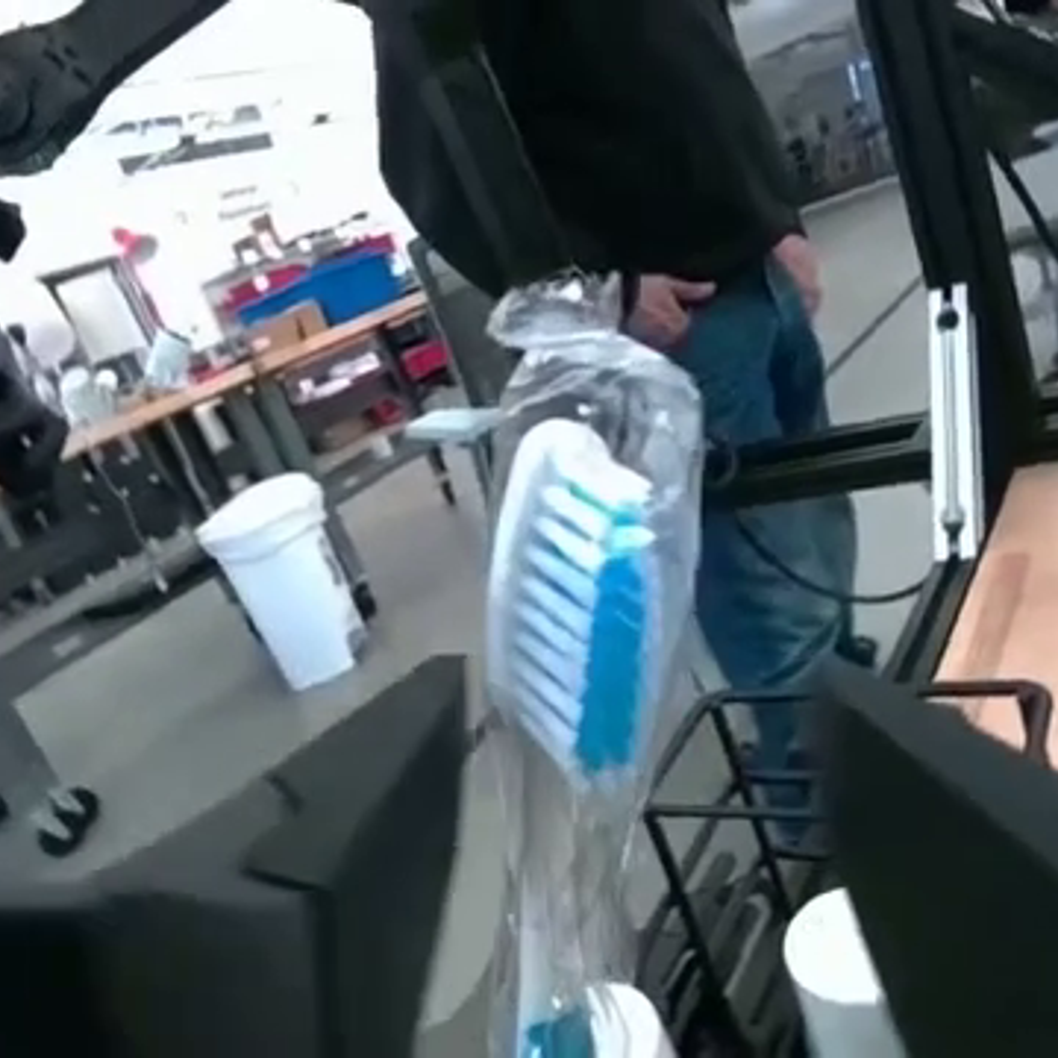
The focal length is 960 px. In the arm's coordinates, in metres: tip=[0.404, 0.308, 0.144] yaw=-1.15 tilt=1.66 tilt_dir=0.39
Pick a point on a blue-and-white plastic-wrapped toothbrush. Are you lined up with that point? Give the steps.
Blue-and-white plastic-wrapped toothbrush: pixel (577, 662)
Where the gripper would land if it went straight down: below the image
Error right in the image ≈ -0.002 m
Error up in the image ≈ -0.026 m, after correcting for the viewing angle (in raw pixels, the point is above the landing spot)
Image right, in the arm's axes = (cos(yaw), sin(yaw)) = (cos(-1.15), sin(-1.15)) = (0.408, -0.913)
Image up, in the arm's axes = (-sin(yaw), cos(yaw)) = (0.913, 0.408)
Move = error right × image right + error up × image up = -0.002 × (0.408, -0.913) + (-0.026) × (0.913, 0.408) = (-0.025, -0.009) m
Goal = tip + move = (0.404, 0.308) + (-0.025, -0.009) = (0.379, 0.299) m
Length of the move = √((-0.025)² + (-0.009)²) = 0.027 m
Lined up (within 0.02 m)? 0.027 ≥ 0.02, so no
